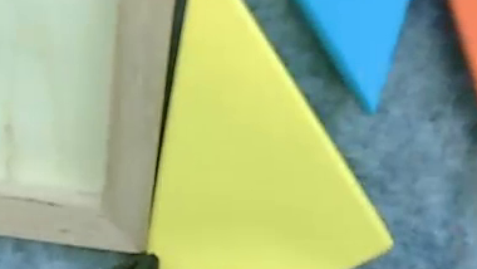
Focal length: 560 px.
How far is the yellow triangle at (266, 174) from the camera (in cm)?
10.5
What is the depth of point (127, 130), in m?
0.108
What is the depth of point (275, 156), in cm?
10.5
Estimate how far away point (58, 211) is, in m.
0.114
